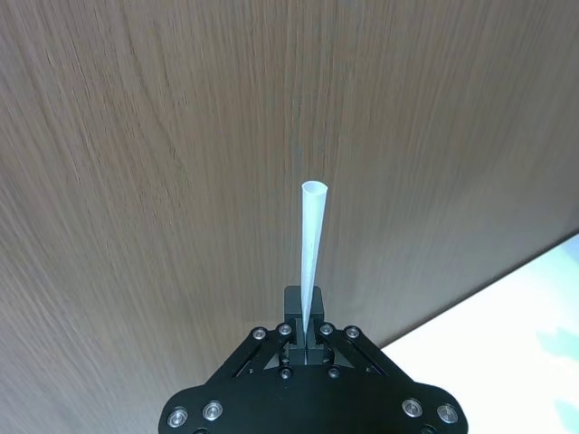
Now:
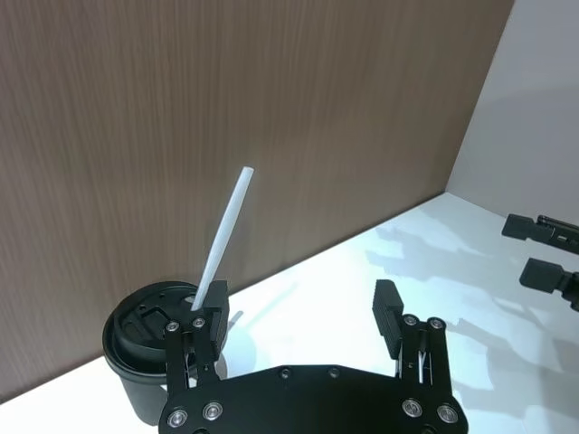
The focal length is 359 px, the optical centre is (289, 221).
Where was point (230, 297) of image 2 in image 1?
hidden
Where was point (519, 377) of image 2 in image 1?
out of view
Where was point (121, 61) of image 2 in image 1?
[221, 206]
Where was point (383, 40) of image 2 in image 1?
[534, 96]
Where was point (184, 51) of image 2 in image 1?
[291, 177]
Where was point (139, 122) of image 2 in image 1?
[239, 257]
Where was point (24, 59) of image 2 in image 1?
[121, 231]
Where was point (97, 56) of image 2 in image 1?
[195, 208]
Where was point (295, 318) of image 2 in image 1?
hidden
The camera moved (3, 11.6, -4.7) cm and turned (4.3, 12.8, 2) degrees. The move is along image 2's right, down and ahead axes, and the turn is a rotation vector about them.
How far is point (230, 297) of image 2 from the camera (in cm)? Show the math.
Match in image 1: hidden, so can't triangulate
Depth by eye: about 42.5 cm
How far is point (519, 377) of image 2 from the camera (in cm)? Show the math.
Match in image 1: out of view, so can't triangulate
Depth by eye: about 36.7 cm
